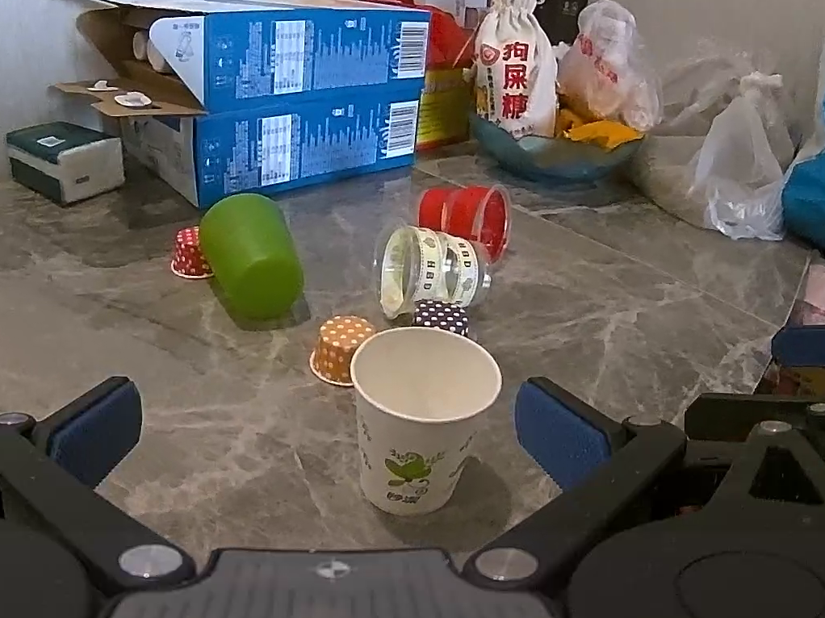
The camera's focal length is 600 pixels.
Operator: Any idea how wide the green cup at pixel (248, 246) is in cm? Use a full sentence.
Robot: The physical width of the green cup at pixel (248, 246) comes out to 6.3cm.
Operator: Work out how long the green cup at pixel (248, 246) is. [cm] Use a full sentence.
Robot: Measured end to end, the green cup at pixel (248, 246) is approximately 10.1cm.
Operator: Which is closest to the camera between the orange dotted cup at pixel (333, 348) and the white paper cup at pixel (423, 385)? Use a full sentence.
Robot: Of the orange dotted cup at pixel (333, 348) and the white paper cup at pixel (423, 385), the one in front from the camera's view is the white paper cup.
